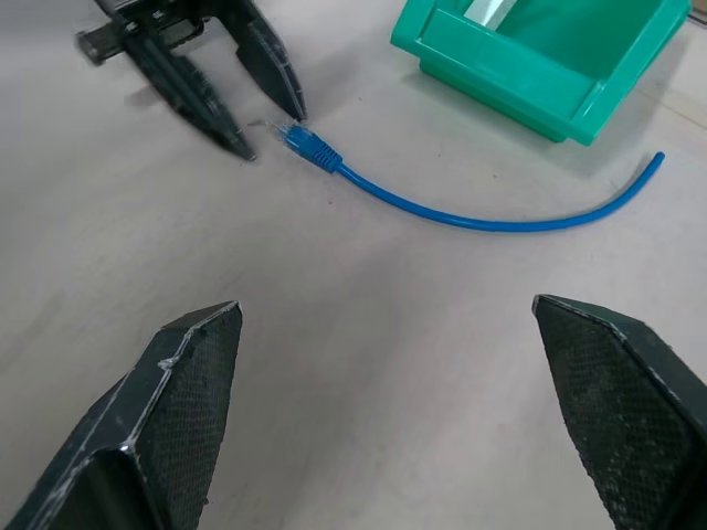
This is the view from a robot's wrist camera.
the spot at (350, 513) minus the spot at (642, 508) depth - 0.07 m
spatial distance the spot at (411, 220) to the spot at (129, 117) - 0.15 m
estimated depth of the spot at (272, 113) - 0.23 m
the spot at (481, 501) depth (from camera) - 0.14 m
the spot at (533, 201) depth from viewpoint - 0.21 m
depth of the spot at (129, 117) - 0.21 m
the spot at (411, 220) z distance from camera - 0.20 m
